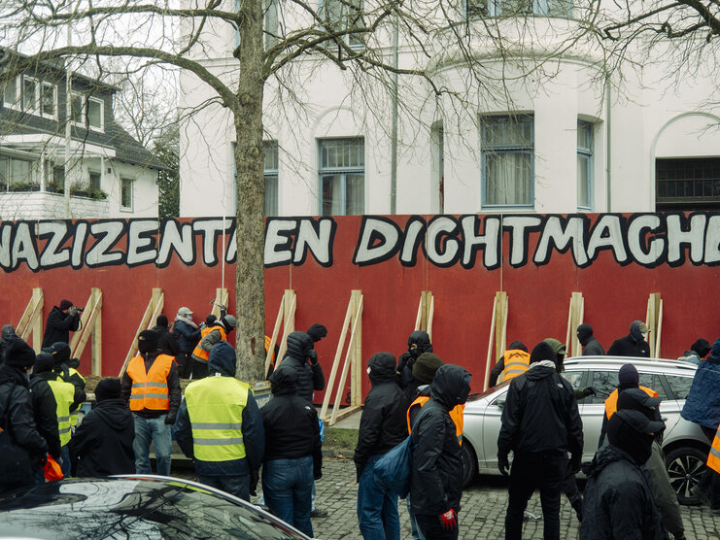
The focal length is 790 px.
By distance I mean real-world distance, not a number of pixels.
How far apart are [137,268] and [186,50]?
5.01m

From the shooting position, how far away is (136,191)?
3813 cm

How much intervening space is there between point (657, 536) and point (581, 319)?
29.8ft

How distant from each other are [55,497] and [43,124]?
32.3 meters

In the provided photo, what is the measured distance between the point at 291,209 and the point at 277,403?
40.8 ft

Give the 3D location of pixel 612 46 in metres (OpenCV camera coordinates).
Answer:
(5.20, -4.61, 16.26)

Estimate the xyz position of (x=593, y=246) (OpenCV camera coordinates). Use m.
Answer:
(3.96, -0.40, 13.43)

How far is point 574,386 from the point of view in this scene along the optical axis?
9.27 m

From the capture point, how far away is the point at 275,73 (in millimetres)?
12981

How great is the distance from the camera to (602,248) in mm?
13401

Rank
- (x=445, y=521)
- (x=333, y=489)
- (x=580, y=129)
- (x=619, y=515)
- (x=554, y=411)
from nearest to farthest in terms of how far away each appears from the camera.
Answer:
(x=619, y=515), (x=445, y=521), (x=554, y=411), (x=333, y=489), (x=580, y=129)

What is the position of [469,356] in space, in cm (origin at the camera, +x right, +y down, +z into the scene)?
(192, 152, 1380)

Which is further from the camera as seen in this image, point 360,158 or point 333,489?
point 360,158

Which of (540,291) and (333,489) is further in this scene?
(540,291)

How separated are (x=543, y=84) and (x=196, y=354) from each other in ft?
28.4

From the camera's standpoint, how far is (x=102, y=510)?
3.70 m

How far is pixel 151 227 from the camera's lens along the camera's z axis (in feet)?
49.9

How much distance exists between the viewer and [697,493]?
27.8ft

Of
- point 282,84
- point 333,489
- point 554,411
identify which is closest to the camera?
point 554,411

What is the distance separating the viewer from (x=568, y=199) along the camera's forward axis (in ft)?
51.4

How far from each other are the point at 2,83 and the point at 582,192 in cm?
1134

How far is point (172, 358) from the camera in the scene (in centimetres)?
893

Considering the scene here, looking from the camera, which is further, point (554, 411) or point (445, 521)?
point (554, 411)
